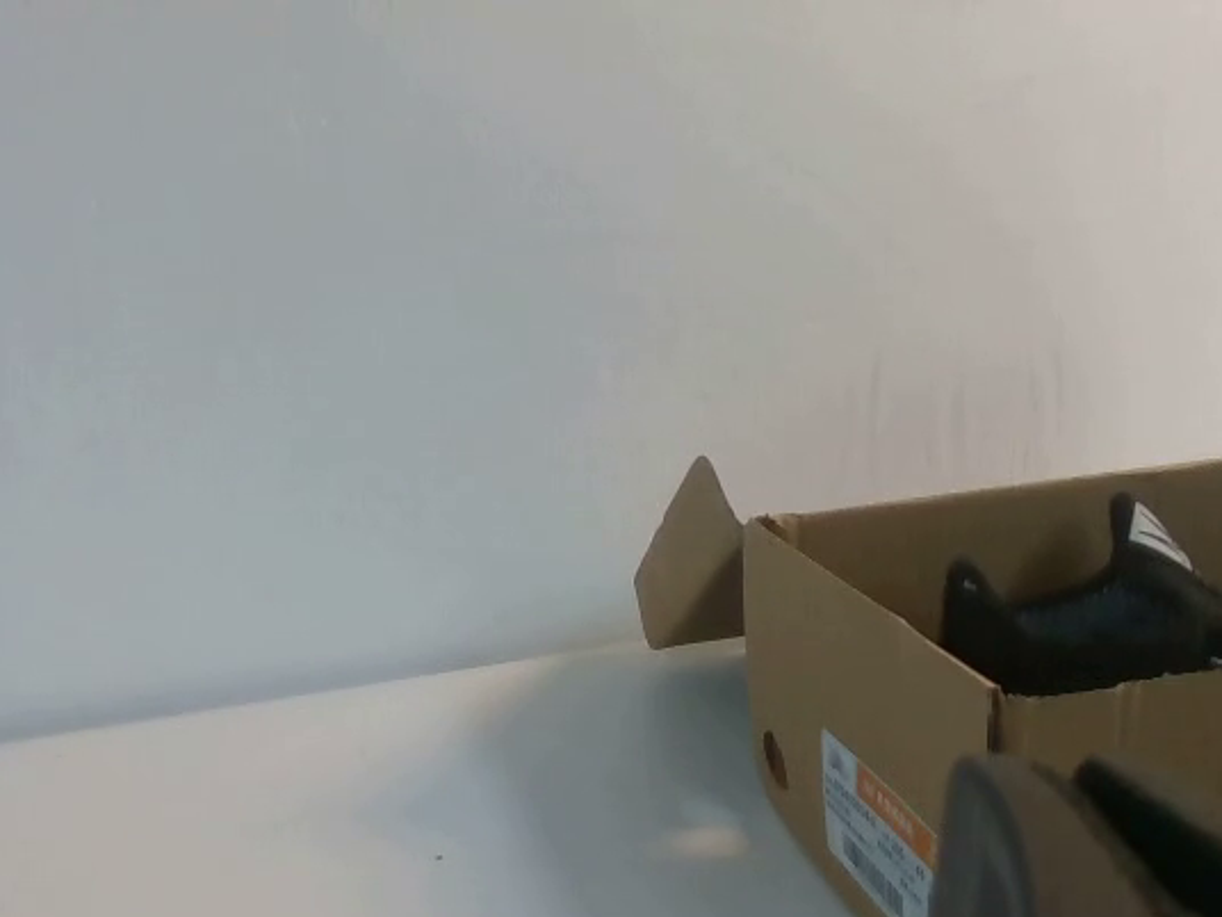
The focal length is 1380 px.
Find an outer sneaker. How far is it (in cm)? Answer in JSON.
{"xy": [1145, 621], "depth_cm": 54.9}
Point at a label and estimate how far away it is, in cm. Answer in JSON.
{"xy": [881, 842], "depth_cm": 47.9}
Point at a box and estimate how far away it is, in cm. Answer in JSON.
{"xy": [865, 717], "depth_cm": 47.5}
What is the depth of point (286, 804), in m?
0.65
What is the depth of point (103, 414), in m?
0.70
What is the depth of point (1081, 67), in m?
0.74
